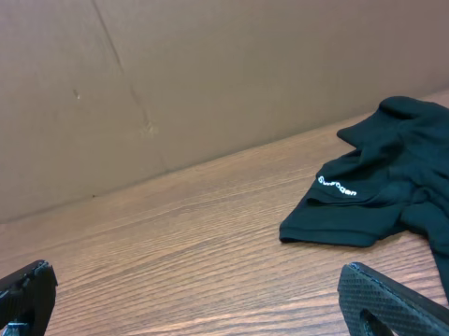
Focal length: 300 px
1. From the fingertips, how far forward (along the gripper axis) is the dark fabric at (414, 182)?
23.4 centimetres
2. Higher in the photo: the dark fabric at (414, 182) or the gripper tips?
The dark fabric at (414, 182)
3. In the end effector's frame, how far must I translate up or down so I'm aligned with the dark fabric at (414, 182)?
8.7 centimetres down
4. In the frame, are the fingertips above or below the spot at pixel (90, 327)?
Above
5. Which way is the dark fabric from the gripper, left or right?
Right
